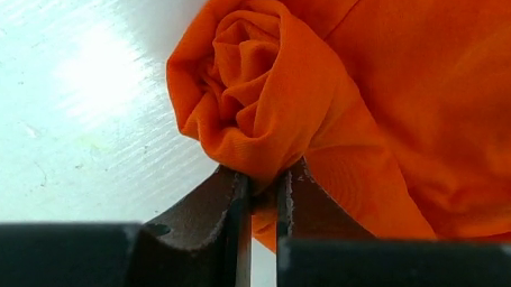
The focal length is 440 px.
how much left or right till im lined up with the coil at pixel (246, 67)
0.3 in to the left

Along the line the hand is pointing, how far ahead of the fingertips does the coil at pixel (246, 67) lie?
0.4 in

